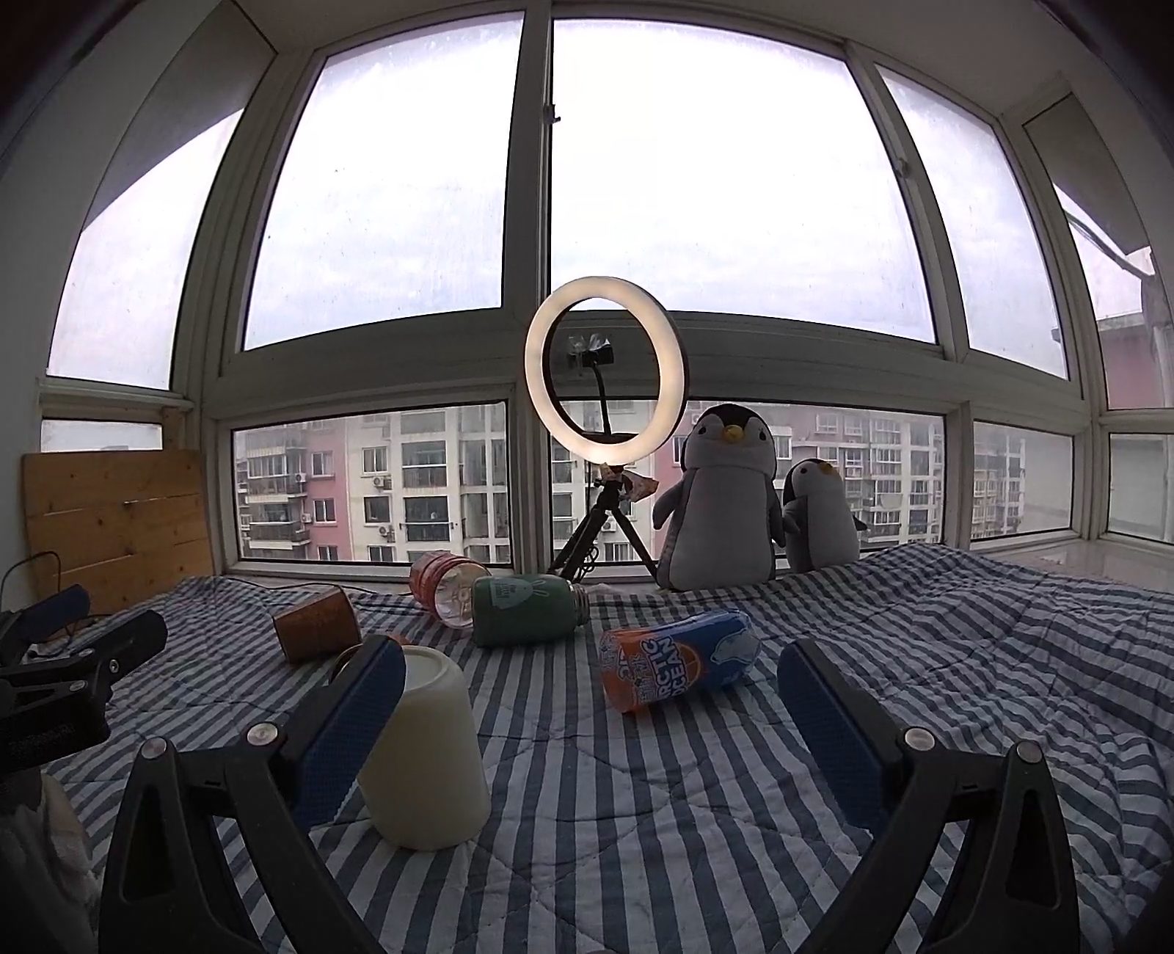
Prompt: A rope from the camera is just long enough to reach the orange-blue printed cup. Would it reach the green jar too?
Response: No.

Prompt: If a portrait-mode effect kept the foreground crisp and blurred the background, which of the green jar or the orange-blue printed cup would end up sharper?
Response: The orange-blue printed cup.

